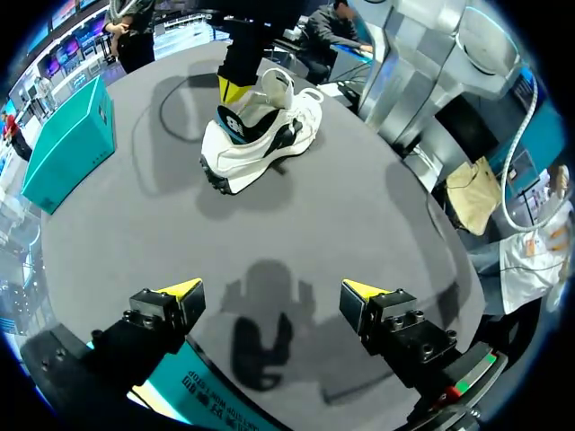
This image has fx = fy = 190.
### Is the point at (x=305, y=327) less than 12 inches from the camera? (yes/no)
Yes.

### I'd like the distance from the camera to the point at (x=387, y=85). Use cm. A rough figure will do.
51 centimeters.

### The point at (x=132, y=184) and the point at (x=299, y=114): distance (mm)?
358 millimeters.

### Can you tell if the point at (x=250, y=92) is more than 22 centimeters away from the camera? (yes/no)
Yes.

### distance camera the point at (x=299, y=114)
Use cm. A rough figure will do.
31 centimeters.

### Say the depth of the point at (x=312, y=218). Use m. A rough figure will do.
0.32 meters.

